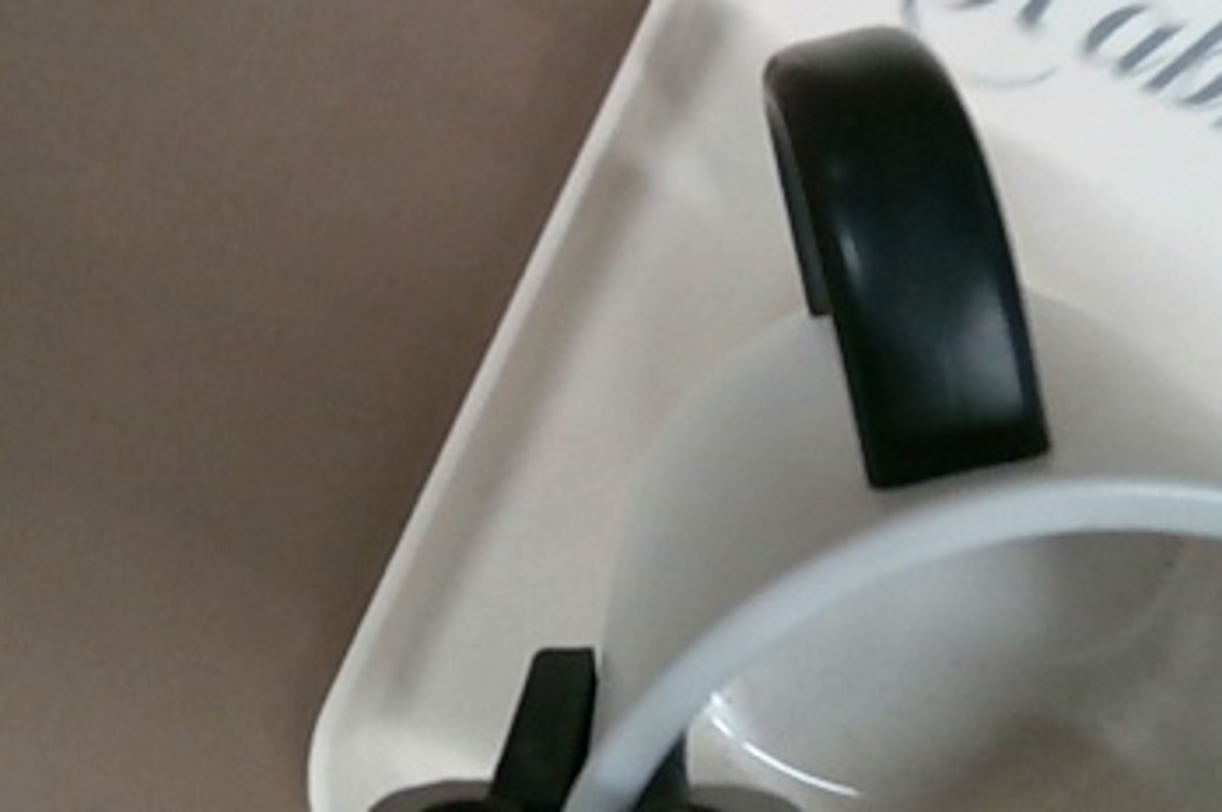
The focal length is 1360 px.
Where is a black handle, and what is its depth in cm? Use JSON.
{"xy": [908, 257], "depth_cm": 11.6}
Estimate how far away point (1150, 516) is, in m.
0.109
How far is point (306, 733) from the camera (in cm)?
21.6
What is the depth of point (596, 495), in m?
0.199
